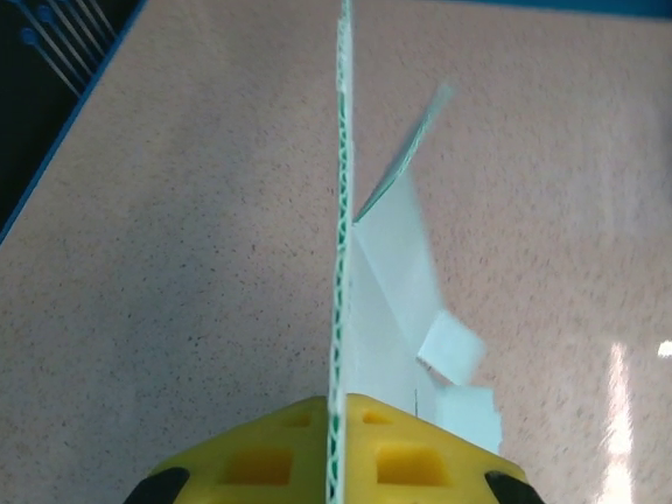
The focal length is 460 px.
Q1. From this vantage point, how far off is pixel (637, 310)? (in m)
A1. I'd say 0.408 m.

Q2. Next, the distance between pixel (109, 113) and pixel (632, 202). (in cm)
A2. 60.4 cm or so.

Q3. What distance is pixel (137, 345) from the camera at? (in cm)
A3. Somewhere near 43.4 cm.

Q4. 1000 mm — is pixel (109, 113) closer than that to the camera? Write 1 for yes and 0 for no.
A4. 1

